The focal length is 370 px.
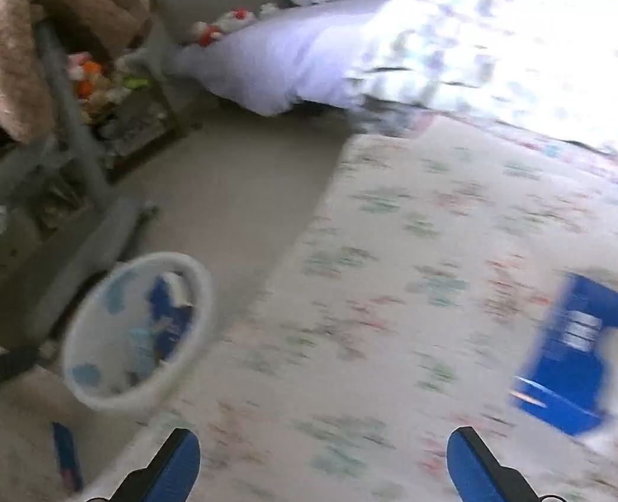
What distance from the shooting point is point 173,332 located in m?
0.36

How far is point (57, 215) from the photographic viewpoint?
54.68 inches

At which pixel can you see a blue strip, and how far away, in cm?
(65, 452), 55.3 cm

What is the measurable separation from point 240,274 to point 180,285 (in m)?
0.41

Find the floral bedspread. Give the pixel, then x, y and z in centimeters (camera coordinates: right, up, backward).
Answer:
[382, 304], at (5.1, -3.7, -24.8)

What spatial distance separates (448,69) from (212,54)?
1033 mm

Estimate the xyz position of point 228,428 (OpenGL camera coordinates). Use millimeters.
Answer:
(-54, -112, -212)

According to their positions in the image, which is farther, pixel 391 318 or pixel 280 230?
pixel 280 230

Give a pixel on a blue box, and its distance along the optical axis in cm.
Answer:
(570,357), 15.6 cm

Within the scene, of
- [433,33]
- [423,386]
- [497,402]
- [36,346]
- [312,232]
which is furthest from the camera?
[36,346]

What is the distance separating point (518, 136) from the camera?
342mm

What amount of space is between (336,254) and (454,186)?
0.424 ft

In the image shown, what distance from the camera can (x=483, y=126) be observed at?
1.201 feet

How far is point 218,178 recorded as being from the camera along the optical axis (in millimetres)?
1155

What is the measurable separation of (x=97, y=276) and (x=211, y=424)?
96.6 centimetres

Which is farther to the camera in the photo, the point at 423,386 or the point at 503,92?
the point at 503,92

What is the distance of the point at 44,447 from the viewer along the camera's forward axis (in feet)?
1.65

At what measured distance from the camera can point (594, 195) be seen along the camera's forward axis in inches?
10.41

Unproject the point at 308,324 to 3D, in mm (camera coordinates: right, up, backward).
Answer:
(0, -51, -254)

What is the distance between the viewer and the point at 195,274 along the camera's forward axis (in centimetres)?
35.8
